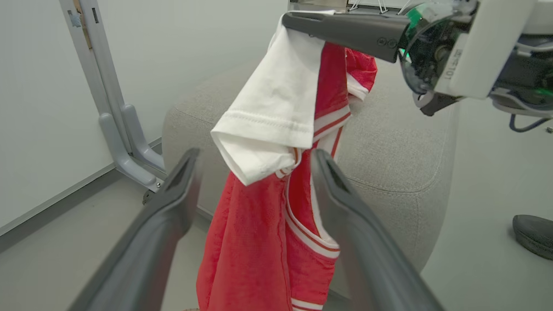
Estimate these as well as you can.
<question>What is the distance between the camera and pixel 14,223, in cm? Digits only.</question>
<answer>58.6</answer>
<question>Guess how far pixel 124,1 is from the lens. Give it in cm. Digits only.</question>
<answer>63.7</answer>
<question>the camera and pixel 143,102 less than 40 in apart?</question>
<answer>Yep</answer>
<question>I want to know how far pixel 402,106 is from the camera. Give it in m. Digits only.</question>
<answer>0.523</answer>
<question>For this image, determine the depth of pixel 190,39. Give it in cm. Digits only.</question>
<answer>86.7</answer>
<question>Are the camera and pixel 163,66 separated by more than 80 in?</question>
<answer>Nope</answer>
